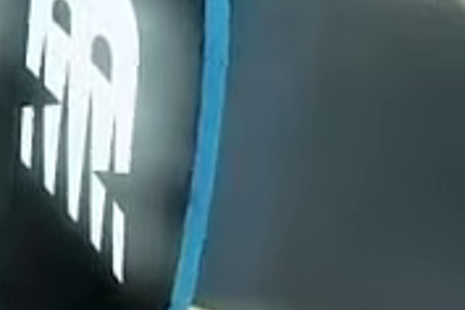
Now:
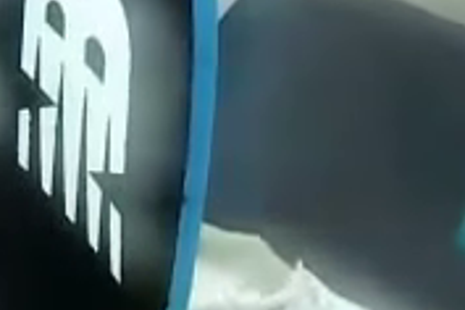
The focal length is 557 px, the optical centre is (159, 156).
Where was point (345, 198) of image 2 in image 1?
[356, 245]
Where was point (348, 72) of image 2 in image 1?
[353, 84]
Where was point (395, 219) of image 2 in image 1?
[414, 266]
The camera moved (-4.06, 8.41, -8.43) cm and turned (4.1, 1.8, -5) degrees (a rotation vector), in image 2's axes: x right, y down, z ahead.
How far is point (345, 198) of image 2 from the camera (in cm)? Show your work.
In image 1: (356, 245)
Lens distortion: too large to triangulate
Estimated depth ≈ 55.4 cm
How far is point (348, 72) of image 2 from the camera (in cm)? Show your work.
In image 1: (353, 84)
Lens distortion: too large to triangulate
Estimated depth ≈ 64.0 cm
